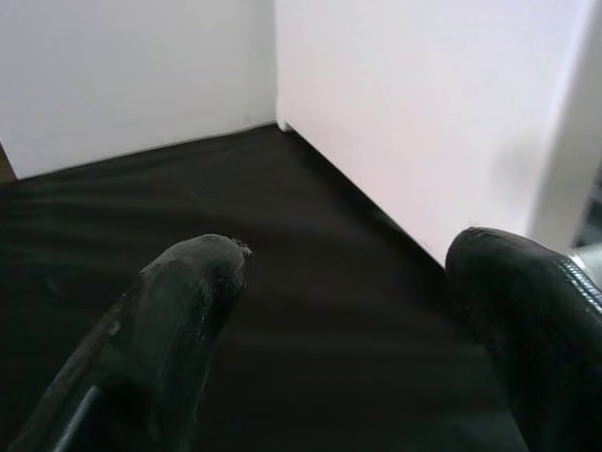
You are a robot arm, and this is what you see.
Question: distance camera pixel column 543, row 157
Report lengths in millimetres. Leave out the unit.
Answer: 228

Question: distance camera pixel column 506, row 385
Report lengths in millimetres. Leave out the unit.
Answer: 76

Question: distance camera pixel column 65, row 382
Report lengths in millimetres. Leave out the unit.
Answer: 59

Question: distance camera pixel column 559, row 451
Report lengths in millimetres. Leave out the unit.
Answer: 63

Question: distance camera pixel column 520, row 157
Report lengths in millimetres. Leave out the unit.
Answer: 243

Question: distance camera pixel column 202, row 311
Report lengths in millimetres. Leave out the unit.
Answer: 73

